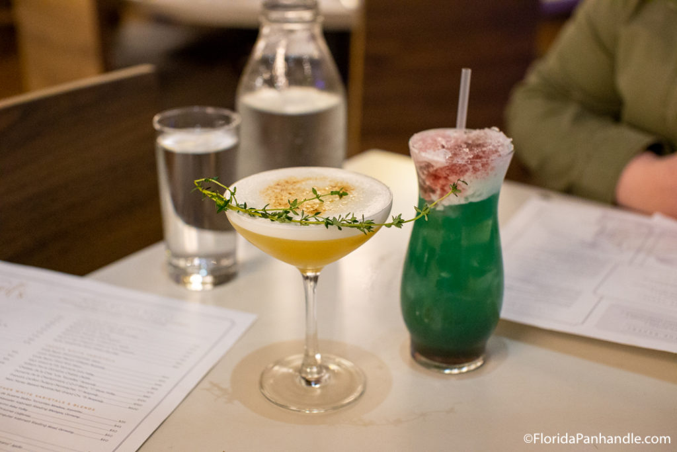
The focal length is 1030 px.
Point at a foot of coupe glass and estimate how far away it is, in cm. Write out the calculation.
Pixel: (315, 391)
Edges: (260, 386), (364, 384)
Apparent span = sqrt((364 - 260)**2 + (386 - 384)**2) = 104 px
Actual span ~ 7.0 cm
Depth = focal length * actual span / apparent span = 1030 * 7.0 / 104 = 69.3 cm
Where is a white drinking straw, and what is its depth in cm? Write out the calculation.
Pixel: (463, 98)
Edges: (460, 128), (467, 67)
Apparent span = sqrt((467 - 460)**2 + (128 - 67)**2) = 61 px
Actual span ~ 4.0 cm
Depth = focal length * actual span / apparent span = 1030 * 4.0 / 61 = 67.5 cm
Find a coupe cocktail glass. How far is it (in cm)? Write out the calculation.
Pixel: (310, 260)
Edges: (308, 167), (312, 411)
Apparent span = sqrt((312 - 308)**2 + (411 - 167)**2) = 244 px
Actual span ~ 15.7 cm
Depth = focal length * actual span / apparent span = 1030 * 15.7 / 244 = 66.3 cm
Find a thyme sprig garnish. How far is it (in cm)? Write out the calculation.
Pixel: (314, 214)
Edges: (202, 196), (456, 196)
Apparent span = 456 - 202 = 254 px
Actual span ~ 15.2 cm
Depth = focal length * actual span / apparent span = 1030 * 15.2 / 254 = 61.6 cm
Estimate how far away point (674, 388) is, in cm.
68.8
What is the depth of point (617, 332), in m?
0.73
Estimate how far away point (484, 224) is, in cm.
67.5
